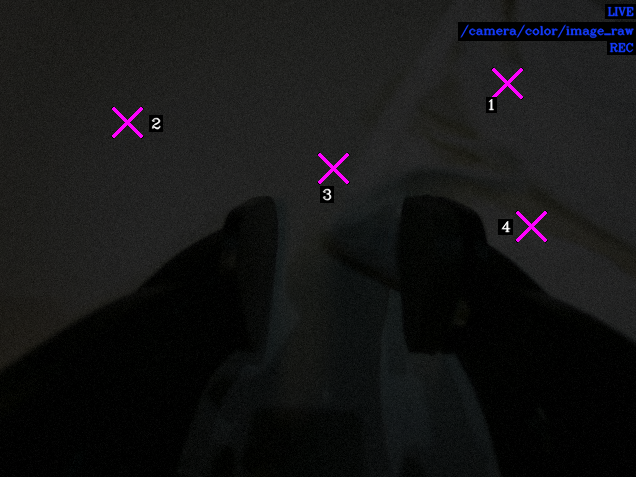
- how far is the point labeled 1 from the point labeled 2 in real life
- The distance is about 13.7 cm.
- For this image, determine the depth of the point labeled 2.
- Close to 11.8 cm.
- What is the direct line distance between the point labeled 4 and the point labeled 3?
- 8.3 cm or so.
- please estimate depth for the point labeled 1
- 13.5 cm or so.
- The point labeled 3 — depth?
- It's about 13.0 cm away.
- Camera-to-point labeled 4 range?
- 13.7 cm from the camera.
